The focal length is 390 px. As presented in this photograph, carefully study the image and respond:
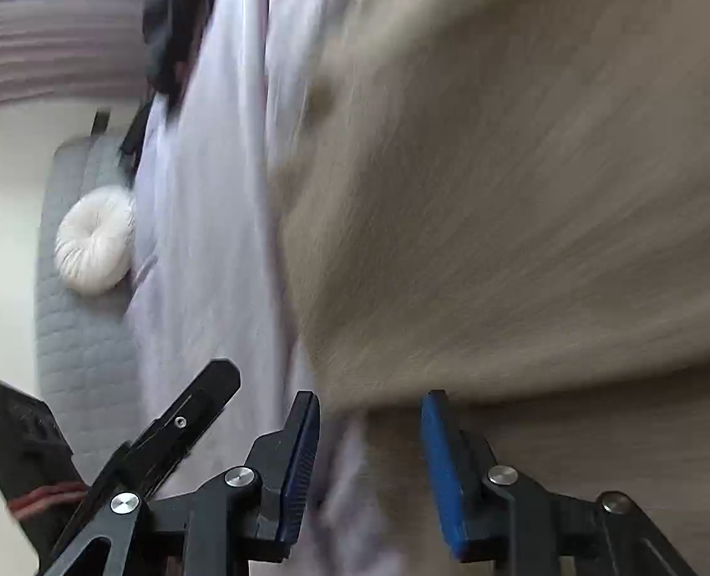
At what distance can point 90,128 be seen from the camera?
5.105 ft

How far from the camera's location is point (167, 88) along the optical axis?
543 millimetres

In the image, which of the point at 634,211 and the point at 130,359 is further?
the point at 130,359

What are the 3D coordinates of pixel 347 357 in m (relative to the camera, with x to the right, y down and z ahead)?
(-0.003, 0.031, 0.172)

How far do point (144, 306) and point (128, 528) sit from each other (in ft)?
3.754

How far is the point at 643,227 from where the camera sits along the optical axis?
0.237 feet

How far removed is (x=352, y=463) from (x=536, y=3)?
20.7cm

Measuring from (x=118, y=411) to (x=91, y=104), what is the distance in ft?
5.280

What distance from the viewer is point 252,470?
0.079 m

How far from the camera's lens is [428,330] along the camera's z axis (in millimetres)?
133

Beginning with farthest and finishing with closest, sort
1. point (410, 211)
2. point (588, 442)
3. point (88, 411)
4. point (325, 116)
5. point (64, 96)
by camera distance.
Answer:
point (64, 96) > point (88, 411) > point (325, 116) > point (410, 211) > point (588, 442)

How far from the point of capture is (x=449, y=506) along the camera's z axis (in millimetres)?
73

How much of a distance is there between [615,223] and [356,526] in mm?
197

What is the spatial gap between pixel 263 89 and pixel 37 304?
1.439 m

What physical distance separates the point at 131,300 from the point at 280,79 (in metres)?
1.248

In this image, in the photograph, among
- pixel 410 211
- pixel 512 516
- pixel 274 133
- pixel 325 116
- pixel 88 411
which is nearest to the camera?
pixel 512 516

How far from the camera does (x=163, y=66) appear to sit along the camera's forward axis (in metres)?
0.503

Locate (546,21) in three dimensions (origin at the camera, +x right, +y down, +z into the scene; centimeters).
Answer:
(5.4, -7.8, 8.3)

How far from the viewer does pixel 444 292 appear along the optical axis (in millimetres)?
127

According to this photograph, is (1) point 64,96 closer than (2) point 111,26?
No

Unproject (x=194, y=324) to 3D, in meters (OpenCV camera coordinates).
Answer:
(-0.185, 0.040, 0.420)

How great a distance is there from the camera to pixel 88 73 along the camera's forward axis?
1411 mm

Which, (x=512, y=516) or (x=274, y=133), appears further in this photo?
(x=274, y=133)
